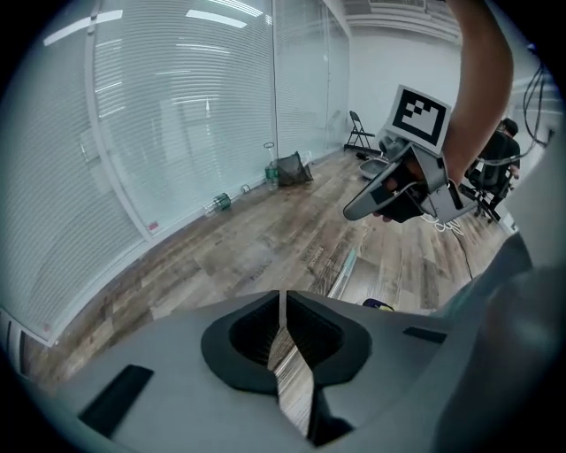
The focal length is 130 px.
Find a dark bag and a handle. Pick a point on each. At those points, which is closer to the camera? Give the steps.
Dark bag: at (290, 168), depth ≈ 90.6 cm
Handle: at (341, 274), depth ≈ 44.7 cm
Comparison: 44.7 < 90.6
Closer: handle
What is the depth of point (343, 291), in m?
0.40
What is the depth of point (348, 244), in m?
0.56
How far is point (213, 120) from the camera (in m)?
0.57
